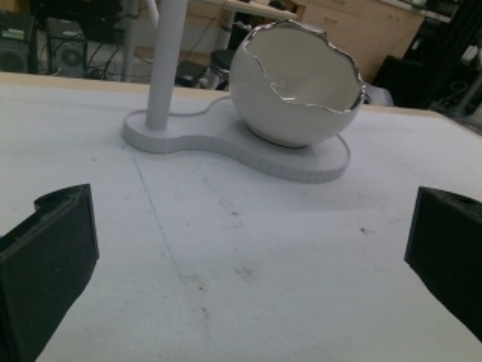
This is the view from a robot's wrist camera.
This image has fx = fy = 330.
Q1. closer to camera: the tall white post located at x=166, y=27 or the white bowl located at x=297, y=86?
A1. the tall white post

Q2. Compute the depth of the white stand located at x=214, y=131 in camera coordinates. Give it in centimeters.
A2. 32.9 centimeters

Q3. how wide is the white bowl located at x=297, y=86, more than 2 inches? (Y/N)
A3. Y

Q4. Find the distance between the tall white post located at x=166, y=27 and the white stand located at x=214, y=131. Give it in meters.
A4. 0.108 meters

